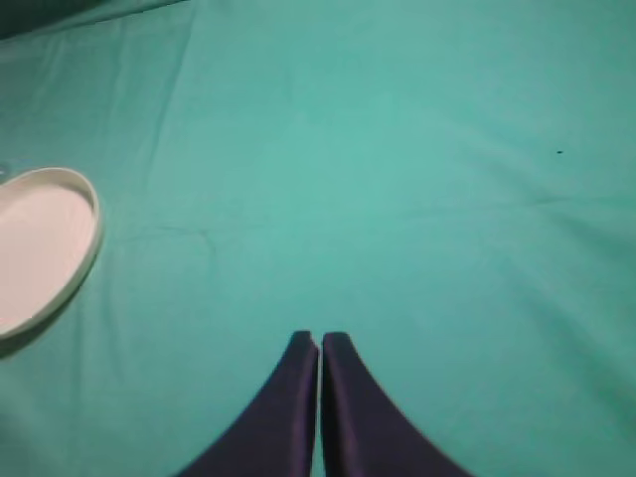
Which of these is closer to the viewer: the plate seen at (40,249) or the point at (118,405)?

the point at (118,405)

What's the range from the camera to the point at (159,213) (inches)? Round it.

18 in

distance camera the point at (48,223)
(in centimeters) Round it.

48 cm

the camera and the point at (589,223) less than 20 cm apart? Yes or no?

no

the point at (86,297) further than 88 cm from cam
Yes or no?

no

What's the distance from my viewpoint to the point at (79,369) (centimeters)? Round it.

39 cm

